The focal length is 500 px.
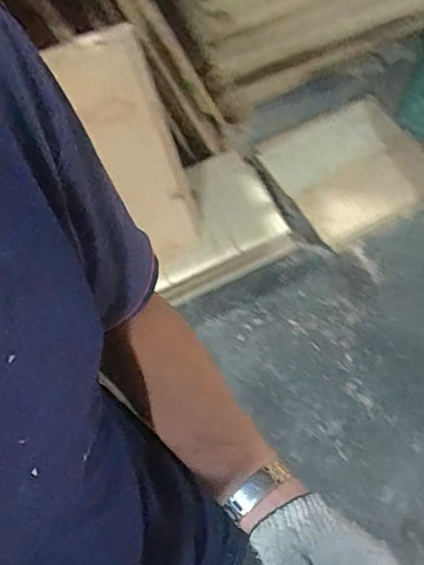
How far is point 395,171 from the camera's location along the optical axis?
1.666 meters

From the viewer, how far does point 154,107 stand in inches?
55.72

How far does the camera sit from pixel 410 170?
5.410 feet

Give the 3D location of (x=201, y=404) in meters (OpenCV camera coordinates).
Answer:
(-0.007, 0.100, 0.393)

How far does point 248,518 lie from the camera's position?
1.117 feet

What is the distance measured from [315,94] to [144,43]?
68.8 centimetres

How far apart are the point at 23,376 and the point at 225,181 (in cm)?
150.5

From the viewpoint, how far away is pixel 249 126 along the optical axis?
6.219 ft

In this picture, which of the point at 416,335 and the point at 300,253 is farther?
the point at 300,253

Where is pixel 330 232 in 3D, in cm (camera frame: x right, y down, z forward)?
(38.7, -13.9, 163.7)

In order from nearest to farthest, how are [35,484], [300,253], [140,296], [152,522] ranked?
[35,484], [152,522], [140,296], [300,253]

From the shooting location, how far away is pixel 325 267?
5.133ft

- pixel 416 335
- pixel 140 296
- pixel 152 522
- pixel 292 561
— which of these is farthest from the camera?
pixel 416 335

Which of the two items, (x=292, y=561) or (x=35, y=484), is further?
(x=292, y=561)

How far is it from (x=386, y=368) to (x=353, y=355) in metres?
0.102

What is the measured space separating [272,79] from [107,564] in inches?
66.94

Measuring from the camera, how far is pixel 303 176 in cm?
191.4

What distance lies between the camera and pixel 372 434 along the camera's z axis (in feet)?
4.137

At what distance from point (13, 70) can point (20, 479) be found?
6.56 inches

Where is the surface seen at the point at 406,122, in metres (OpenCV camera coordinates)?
(0.647, -0.490, 1.730)

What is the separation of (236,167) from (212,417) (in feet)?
4.496

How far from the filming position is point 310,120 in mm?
1881

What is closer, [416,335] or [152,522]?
[152,522]
